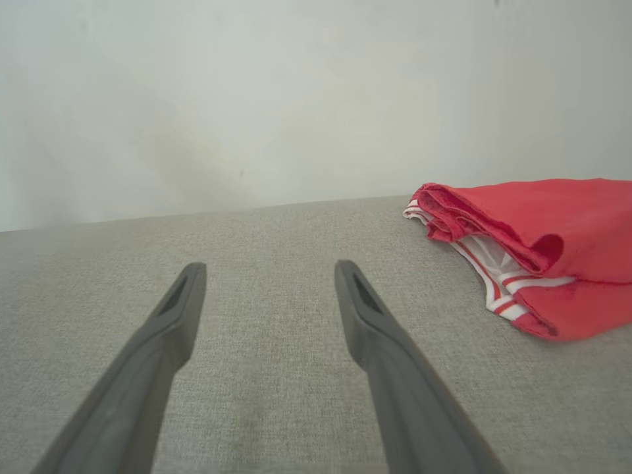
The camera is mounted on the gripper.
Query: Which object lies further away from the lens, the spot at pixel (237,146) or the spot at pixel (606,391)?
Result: the spot at pixel (237,146)
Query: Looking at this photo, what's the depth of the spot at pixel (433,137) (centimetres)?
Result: 52.1cm
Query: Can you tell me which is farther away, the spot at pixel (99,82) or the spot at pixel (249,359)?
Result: the spot at pixel (99,82)
